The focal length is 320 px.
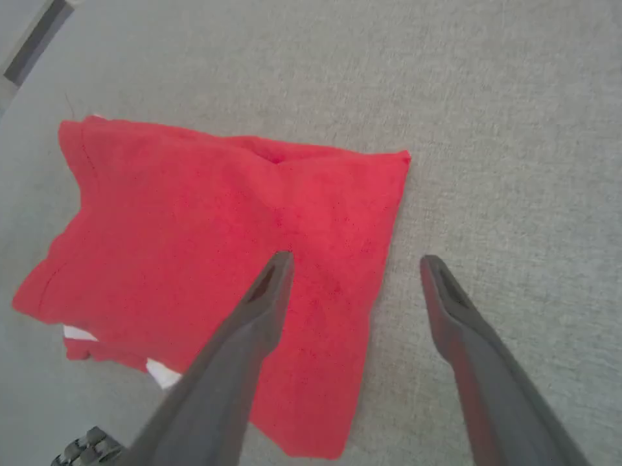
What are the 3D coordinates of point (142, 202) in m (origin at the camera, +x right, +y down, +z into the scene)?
(-0.097, -0.018, 0.195)

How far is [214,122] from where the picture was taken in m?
0.240

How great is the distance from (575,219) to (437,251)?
0.200 ft

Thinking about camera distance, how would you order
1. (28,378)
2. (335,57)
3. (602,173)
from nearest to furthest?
(602,173), (335,57), (28,378)

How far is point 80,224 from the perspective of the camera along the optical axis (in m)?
0.221

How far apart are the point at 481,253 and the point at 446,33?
5.41 inches

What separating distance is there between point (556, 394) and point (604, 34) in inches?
7.11

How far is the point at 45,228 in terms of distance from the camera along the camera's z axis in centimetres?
30.4

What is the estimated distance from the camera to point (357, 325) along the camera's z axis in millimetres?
150

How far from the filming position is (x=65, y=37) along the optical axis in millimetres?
434

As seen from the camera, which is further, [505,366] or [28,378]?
[28,378]

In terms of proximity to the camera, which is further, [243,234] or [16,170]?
[16,170]

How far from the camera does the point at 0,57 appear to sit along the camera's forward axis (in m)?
1.607

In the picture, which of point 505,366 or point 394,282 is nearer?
point 505,366

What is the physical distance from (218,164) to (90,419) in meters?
0.213

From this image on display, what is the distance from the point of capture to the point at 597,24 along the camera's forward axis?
0.149 metres

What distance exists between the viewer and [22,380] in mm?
286

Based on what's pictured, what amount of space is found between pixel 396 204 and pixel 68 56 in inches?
18.06

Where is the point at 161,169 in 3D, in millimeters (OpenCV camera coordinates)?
(-86, -36, 193)

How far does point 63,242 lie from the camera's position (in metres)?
0.224

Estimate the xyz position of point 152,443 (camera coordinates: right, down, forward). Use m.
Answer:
(-0.026, 0.035, 0.055)

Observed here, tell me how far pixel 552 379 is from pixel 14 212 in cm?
45.7

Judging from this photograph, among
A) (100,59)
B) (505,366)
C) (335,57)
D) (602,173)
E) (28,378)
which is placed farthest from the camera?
(100,59)
